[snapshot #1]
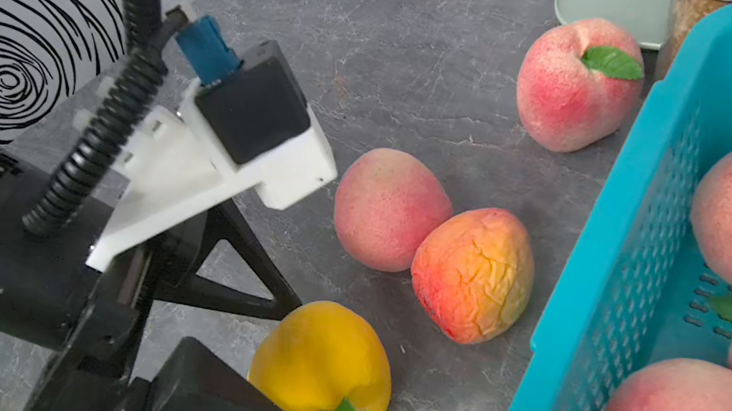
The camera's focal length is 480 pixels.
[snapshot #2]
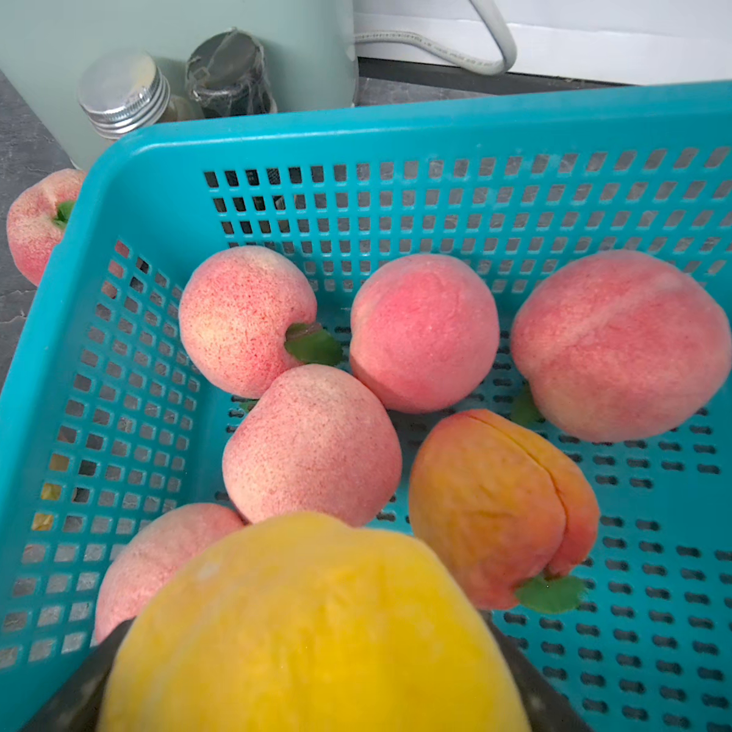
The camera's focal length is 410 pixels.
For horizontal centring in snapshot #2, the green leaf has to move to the left.
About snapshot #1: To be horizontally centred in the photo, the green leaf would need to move left.
